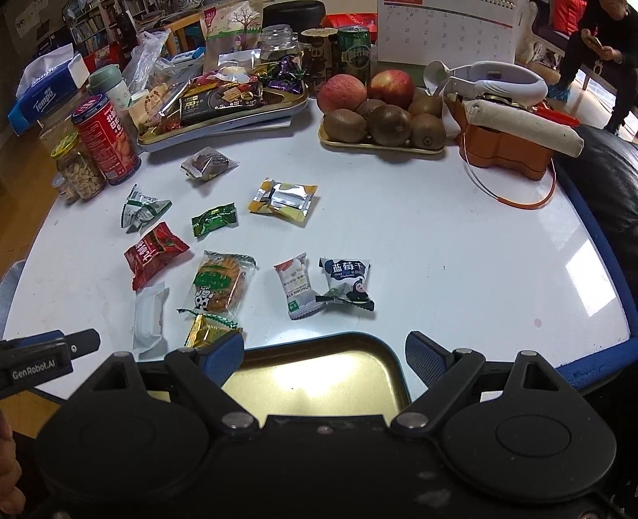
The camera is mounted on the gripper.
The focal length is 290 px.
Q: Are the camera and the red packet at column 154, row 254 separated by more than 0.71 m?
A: no
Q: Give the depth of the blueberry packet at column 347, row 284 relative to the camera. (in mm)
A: 268
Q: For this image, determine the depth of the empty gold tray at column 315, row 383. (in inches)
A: 9.5
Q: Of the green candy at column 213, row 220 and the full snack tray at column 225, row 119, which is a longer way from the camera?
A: full snack tray
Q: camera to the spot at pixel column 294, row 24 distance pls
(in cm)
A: 127.1
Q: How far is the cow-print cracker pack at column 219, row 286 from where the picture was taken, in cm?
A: 28.1
